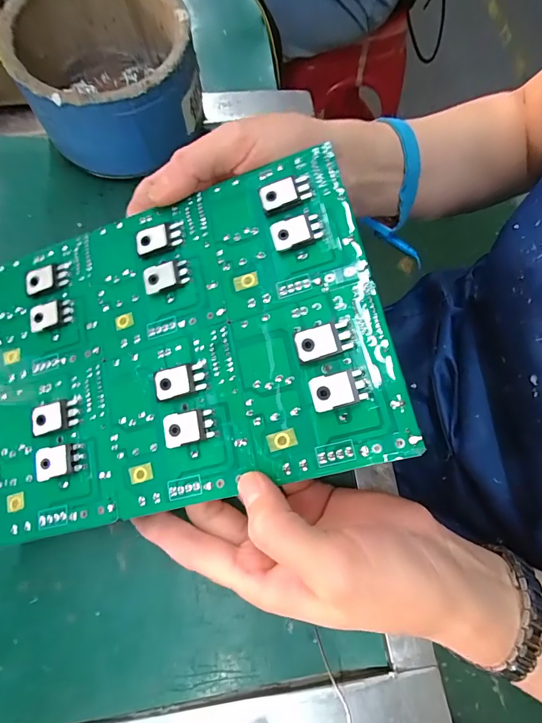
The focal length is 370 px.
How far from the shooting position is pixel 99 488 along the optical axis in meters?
0.180

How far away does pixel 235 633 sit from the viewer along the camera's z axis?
190mm

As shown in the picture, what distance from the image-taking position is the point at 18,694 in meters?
0.177

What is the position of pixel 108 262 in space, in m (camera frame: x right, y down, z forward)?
(-0.093, -0.055, 0.218)

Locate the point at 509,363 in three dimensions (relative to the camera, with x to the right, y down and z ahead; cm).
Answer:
(14.5, 0.2, 22.5)

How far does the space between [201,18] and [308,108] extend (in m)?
0.136

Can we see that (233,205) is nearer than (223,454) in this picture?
No

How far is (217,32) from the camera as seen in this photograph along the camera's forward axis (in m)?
0.359

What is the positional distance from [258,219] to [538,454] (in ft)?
0.665

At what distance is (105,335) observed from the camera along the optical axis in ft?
0.672

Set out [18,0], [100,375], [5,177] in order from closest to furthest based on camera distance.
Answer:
[100,375]
[18,0]
[5,177]

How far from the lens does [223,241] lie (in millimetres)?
203

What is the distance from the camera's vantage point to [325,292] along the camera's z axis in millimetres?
181

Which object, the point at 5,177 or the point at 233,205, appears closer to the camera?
the point at 233,205

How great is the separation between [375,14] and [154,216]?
34.51 inches

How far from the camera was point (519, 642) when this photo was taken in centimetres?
15.6

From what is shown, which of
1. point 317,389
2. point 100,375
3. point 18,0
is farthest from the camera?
point 18,0

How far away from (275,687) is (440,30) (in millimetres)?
1299

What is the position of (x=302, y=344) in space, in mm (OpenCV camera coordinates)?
(15, -7, 171)

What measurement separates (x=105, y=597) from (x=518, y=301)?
284mm

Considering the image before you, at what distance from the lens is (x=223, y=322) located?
18.9cm

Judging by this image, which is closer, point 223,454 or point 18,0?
point 223,454

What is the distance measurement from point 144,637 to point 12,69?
1.136 ft
